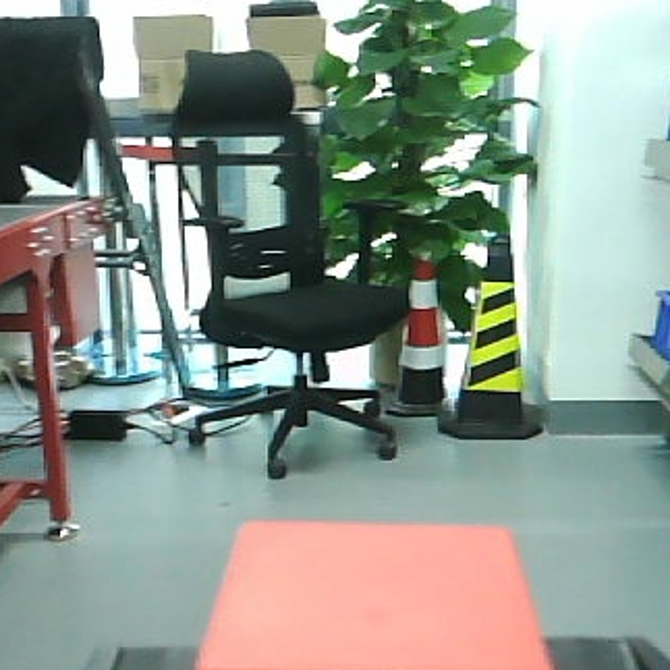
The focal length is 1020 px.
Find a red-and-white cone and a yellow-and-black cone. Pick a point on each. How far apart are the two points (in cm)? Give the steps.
Red-and-white cone: pixel (422, 391), depth ~ 342.8 cm
Yellow-and-black cone: pixel (490, 411), depth ~ 320.8 cm
Difference in the image plane ~ 21.4 cm
Depth difference = 342.8 - 320.8 = 22.0 cm
Total distance = sqrt(difference in the image plane**2 + depth difference**2) = sqrt(21.4**2 + 22.0**2) = 30.7 cm
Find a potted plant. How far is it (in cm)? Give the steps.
Location: (411, 133)
Opposite edges: (330, 102), (511, 179)
Size in the image = sqrt((511 - 330)**2 + (179 - 102)**2) = 197 px
Real size ~ 64.9 cm
Distance from the camera = focal length * real size / size in the image = 1020 * 64.9 / 197 = 336.0 cm
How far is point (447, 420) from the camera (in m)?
3.264
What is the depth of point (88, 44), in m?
2.490
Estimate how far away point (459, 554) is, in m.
0.109
